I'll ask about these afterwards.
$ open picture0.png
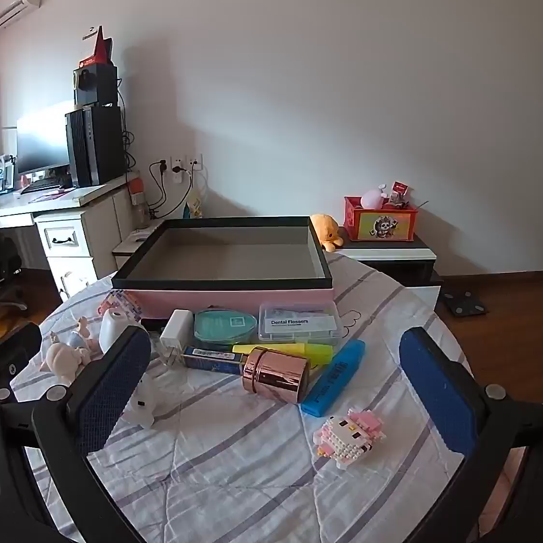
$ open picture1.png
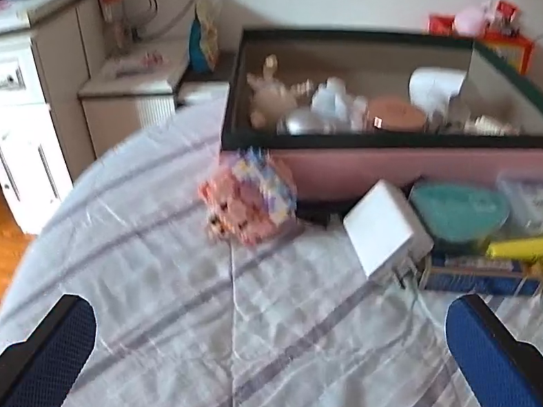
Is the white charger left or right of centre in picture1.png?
right

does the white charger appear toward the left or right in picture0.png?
left

